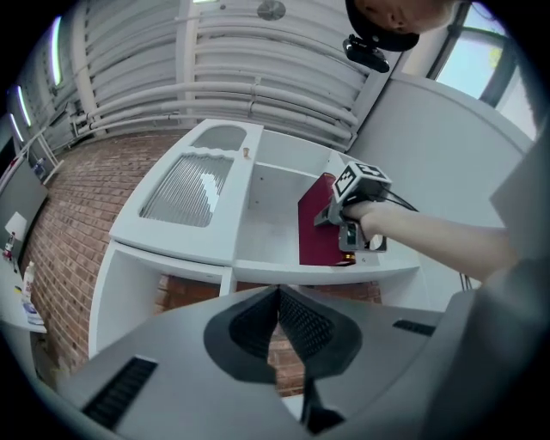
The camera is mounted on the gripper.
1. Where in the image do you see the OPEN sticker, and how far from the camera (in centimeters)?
I can't spot any OPEN sticker.
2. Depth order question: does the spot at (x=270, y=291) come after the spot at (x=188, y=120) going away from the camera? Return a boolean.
False
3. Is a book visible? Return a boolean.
True
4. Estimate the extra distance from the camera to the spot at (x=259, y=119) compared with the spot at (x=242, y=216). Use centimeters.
By about 73.8 cm.
